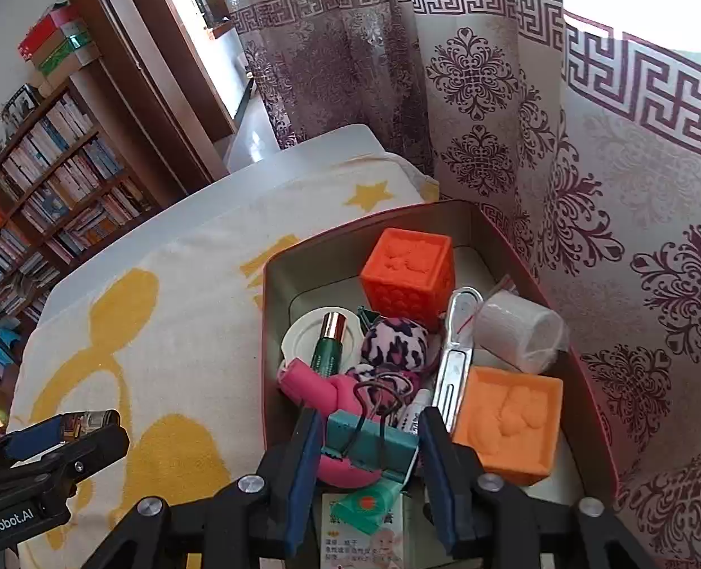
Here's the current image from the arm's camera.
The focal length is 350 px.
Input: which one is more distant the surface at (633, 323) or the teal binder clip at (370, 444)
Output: The surface at (633, 323), by depth.
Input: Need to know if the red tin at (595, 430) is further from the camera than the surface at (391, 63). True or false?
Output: False.
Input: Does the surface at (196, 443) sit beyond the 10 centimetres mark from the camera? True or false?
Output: True.
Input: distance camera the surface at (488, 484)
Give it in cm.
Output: About 6.6 centimetres from the camera.
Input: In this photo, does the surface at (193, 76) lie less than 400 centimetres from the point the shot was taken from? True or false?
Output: True.
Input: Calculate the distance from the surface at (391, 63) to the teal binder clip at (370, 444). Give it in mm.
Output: Best guess: 540 millimetres.
